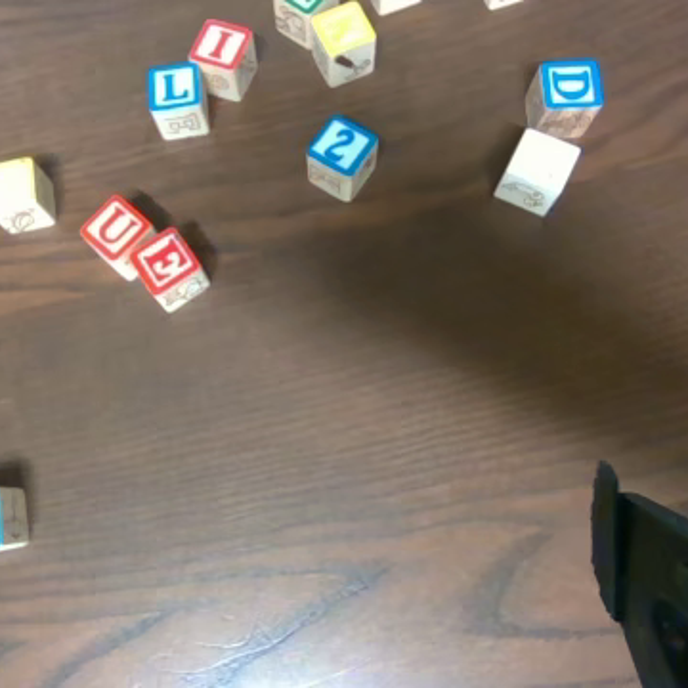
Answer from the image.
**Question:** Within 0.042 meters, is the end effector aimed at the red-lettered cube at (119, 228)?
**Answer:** No

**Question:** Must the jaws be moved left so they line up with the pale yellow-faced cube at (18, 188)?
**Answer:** Yes

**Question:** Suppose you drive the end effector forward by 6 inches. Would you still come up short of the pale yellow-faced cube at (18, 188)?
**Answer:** Yes

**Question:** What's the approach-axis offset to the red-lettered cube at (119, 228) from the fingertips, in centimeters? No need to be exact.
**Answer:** Roughly 26 centimeters

